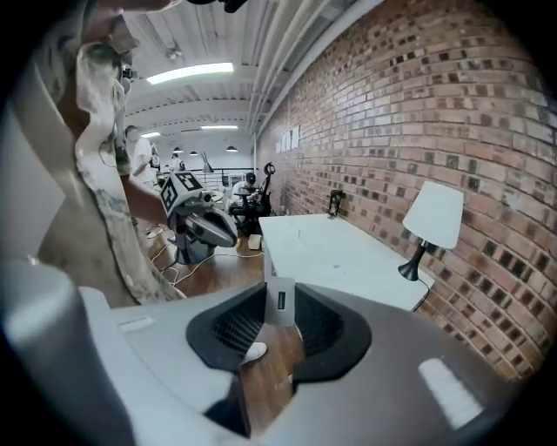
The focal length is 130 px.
**Question:** Estimate, in the real 3D scene, the distance from the small white charger at [278, 302] to pixel [366, 125]. [centimeters]
**Answer:** 93.3 centimeters

**Question:** If you stretched a string from pixel [299, 122] straight to pixel [355, 228], how long would it be in centimeters?
**Answer:** 143.6 centimeters

**Question:** What's the range from the camera to the small white charger at [278, 302] in centimeters?
**Answer:** 9.7 centimeters

**Question:** Distance of pixel [325, 167] from camera < 50 centimeters? Yes or no?
**Answer:** No

**Question:** Give me the depth of pixel [399, 208]. [centimeters]
**Answer:** 49.0 centimeters

**Question:** Is pixel [305, 216] nearer to the camera than pixel [386, 267], or the other way round?
**Answer:** Pixel [386, 267]

**Question:** If you measured straight from pixel [386, 267] to pixel [399, 208] with a ruler, what would you get in centimeters?
**Answer:** 28.6 centimeters

**Question:** distance from camera to pixel [366, 125] in centimeters?
**Answer:** 58.5 centimeters

